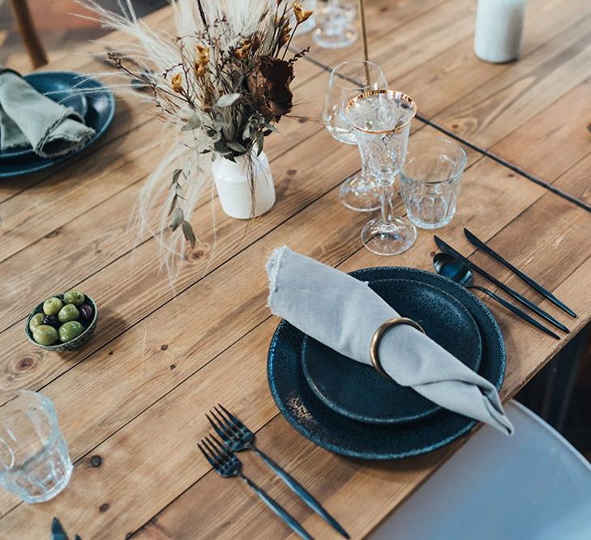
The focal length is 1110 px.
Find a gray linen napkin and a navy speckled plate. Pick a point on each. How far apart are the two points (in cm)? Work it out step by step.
Gray linen napkin: at (359, 321), depth: about 119.4 cm
Navy speckled plate: at (375, 434), depth: about 115.4 cm
Gap in the image plane: about 11.6 cm
Depth gap = 119.4 - 115.4 = 4.0 cm
Total distance = sqrt(gap in the image plane^2 + depth gap^2) = sqrt(11.6^2 + 4.0^2) = 12.3 cm
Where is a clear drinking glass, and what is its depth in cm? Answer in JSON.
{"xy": [384, 161], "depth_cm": 130.7}
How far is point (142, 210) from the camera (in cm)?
147.5
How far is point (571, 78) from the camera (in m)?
1.600
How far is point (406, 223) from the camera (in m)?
1.394
